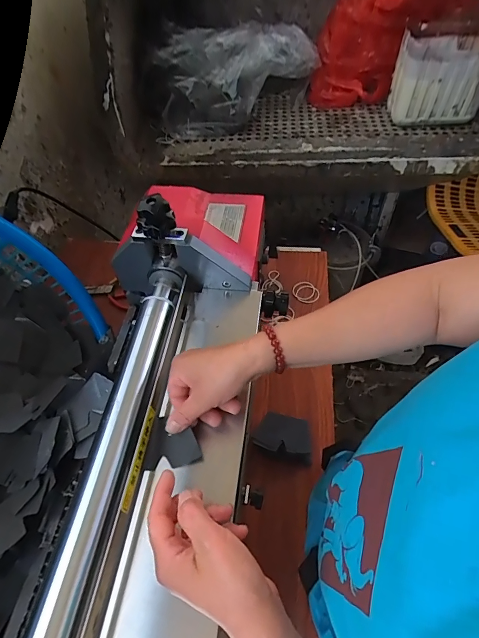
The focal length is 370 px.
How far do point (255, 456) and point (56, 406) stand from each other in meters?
0.29

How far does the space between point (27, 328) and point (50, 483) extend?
0.24m

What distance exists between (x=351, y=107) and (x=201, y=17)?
0.45 meters

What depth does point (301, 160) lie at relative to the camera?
88.5 centimetres

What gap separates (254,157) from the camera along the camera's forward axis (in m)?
0.90

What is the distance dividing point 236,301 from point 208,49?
0.76 meters

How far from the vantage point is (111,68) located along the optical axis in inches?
30.86

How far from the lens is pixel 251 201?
637mm

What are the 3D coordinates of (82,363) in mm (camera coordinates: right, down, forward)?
(-243, 68, 571)

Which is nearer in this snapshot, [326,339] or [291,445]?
[326,339]

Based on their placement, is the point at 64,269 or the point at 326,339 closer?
the point at 326,339

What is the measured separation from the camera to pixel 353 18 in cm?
72.4

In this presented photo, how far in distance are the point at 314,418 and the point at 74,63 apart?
1.00 meters

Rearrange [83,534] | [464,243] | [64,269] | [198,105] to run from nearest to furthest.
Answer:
1. [83,534]
2. [64,269]
3. [198,105]
4. [464,243]

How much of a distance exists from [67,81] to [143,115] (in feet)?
0.64

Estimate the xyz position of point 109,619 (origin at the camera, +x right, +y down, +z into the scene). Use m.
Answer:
(-0.114, 0.264, 0.323)

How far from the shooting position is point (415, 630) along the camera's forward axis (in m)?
0.16

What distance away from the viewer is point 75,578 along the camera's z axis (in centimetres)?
33.2

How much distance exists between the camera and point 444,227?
1228 mm

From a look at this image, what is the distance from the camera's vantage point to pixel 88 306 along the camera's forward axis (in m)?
0.58

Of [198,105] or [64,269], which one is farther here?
[198,105]

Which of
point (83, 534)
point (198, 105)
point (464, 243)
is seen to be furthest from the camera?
point (464, 243)

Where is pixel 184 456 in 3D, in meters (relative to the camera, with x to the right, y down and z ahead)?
(-0.059, 0.148, 0.396)
